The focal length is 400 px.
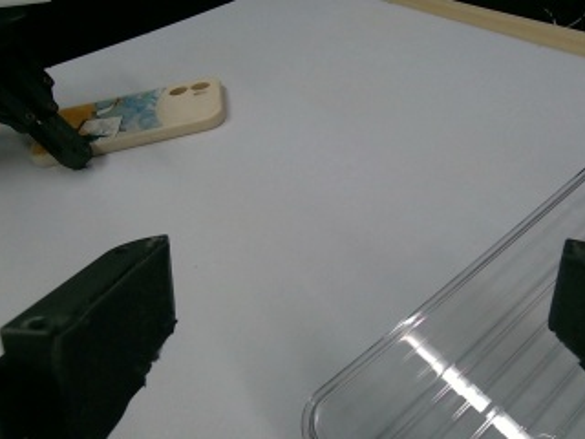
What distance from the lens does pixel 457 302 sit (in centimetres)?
19.8

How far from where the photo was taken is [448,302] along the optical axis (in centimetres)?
19.9

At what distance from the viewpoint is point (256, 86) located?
1.290 feet

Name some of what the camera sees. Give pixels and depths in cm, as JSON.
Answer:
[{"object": "tray", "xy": [503, 321], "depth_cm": 18.7}, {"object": "phone case", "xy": [148, 114], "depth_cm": 36.9}]

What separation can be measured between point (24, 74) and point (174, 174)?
0.448ft

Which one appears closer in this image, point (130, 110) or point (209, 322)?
point (209, 322)

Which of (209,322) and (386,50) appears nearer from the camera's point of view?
(209,322)

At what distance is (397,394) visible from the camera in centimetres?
17.4

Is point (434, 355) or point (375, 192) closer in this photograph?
point (434, 355)

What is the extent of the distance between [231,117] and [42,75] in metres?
0.15

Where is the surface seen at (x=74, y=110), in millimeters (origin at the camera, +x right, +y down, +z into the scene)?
(-210, -105, 399)

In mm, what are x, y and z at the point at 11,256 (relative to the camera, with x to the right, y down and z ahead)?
(-195, 26, 290)

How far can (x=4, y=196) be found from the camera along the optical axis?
0.34 meters

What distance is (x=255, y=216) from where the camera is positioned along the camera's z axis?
0.882 feet

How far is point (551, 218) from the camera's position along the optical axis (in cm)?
22.2

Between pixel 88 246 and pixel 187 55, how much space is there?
0.942ft

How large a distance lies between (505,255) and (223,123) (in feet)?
0.83

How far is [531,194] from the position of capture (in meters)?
0.24
